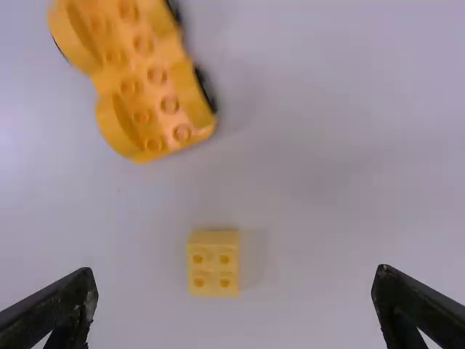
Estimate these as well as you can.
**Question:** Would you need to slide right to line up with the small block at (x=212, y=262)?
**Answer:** No

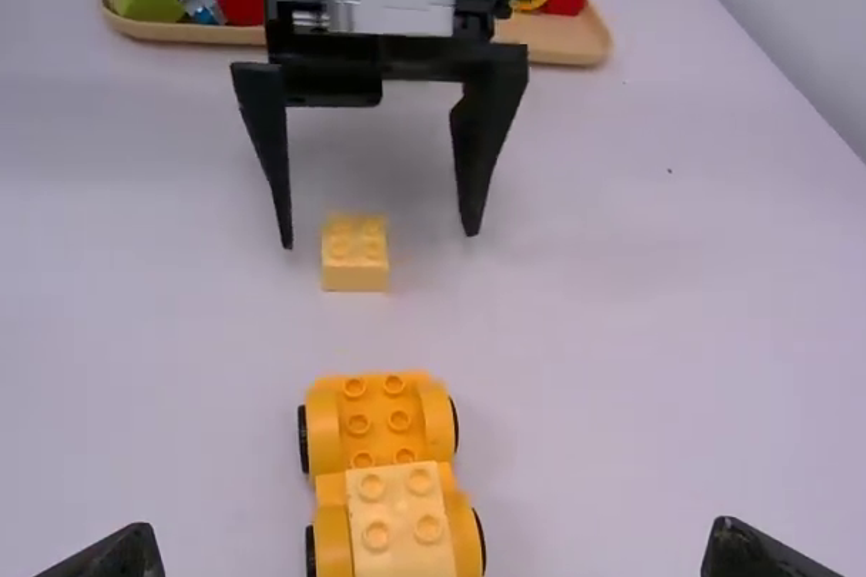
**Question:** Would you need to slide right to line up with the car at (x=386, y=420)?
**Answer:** No

